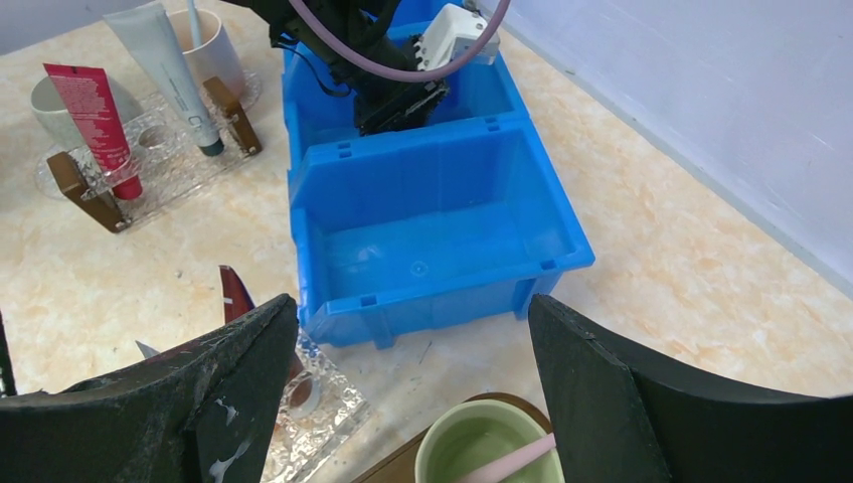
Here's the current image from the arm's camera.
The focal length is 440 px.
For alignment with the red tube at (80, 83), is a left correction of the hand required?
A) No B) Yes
B) Yes

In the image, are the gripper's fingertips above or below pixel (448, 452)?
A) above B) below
A) above

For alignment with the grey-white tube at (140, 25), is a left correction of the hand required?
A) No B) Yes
B) Yes

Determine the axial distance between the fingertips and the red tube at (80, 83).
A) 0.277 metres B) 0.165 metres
A) 0.277 metres

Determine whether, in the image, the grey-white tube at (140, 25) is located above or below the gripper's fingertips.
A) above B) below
A) above

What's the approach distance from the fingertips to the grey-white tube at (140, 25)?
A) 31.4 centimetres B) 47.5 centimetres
A) 31.4 centimetres

